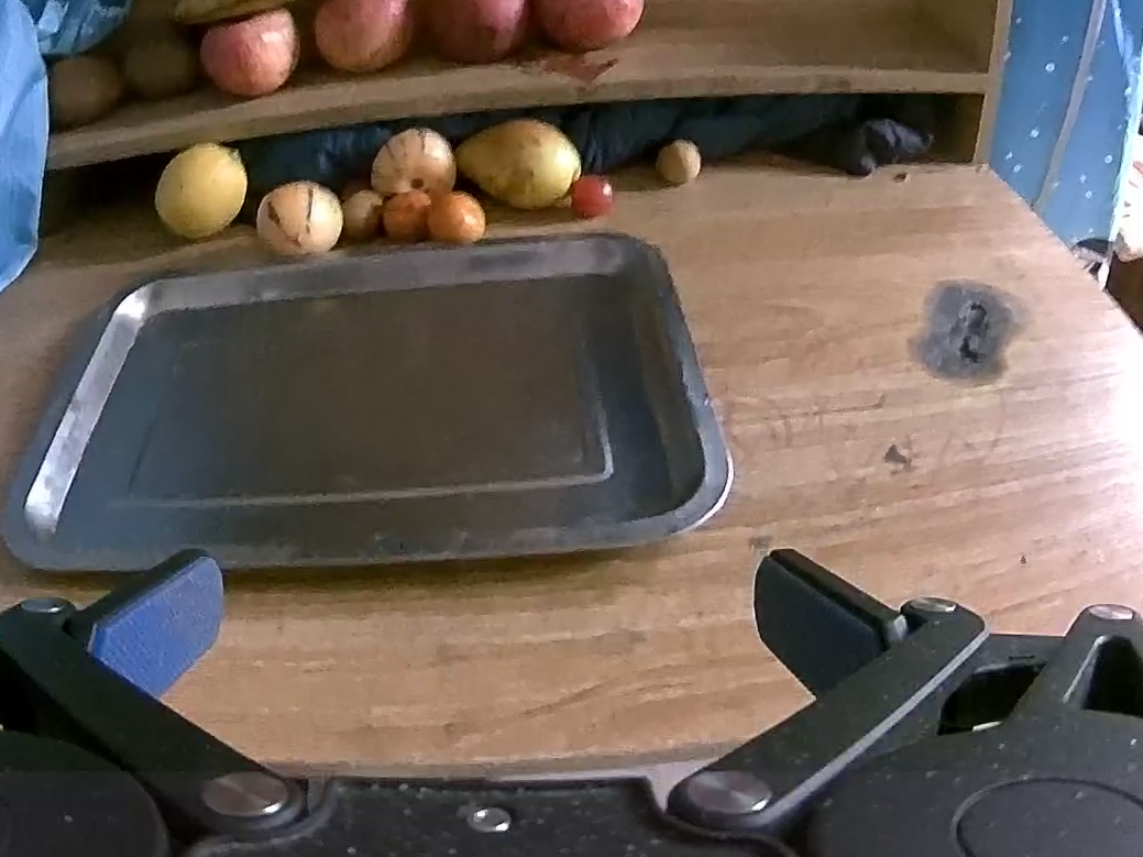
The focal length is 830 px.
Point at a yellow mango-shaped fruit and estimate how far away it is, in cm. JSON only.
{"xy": [520, 163], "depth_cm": 46.0}
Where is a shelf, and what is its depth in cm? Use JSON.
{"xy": [810, 64], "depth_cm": 46.8}
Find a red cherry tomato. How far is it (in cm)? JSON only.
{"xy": [592, 196], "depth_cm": 46.9}
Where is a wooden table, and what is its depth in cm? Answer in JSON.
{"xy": [865, 438], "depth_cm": 32.4}
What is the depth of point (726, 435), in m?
0.336
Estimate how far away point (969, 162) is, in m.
0.488
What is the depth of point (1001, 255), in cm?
41.0
